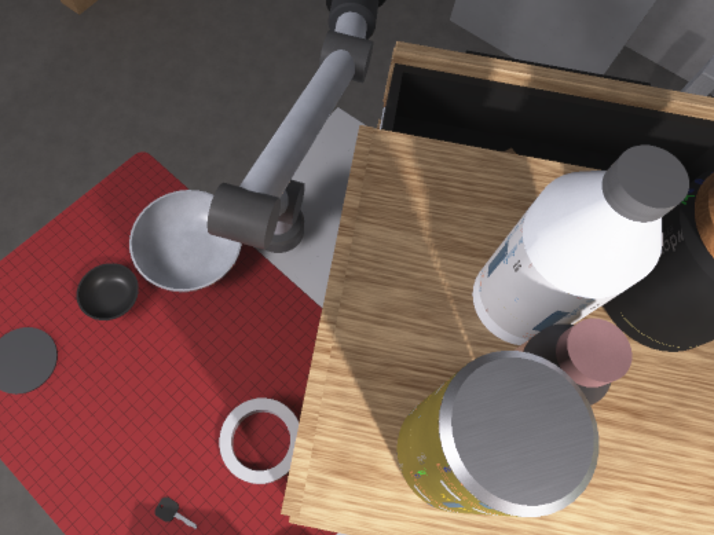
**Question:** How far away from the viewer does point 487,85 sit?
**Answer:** 19.3 in.

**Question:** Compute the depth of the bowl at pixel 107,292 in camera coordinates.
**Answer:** 32.4 in.

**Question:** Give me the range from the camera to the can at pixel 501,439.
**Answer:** 9.4 in.

